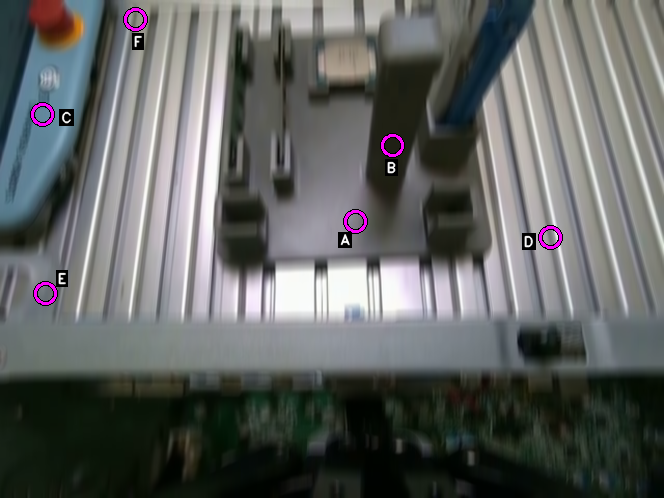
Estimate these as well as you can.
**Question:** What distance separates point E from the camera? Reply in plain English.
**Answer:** The camera sees point E at a depth of 16.5 cm.

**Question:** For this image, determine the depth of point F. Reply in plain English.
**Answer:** The camera is separated from point F by 39.4 cm.

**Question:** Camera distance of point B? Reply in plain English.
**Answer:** Relative to the camera, point B sits at a depth of 27.6 cm.

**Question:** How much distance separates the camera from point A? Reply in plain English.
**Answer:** The range from the camera to point A is 31.7 cm.

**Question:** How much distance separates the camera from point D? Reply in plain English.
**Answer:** Looking through the camera, point D is about 31.6 cm away.

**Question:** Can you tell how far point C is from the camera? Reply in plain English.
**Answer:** Point C appears at a camera distance of 31.7 cm.

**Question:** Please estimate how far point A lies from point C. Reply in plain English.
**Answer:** distance from point A to point C is roughly 26.0 cm

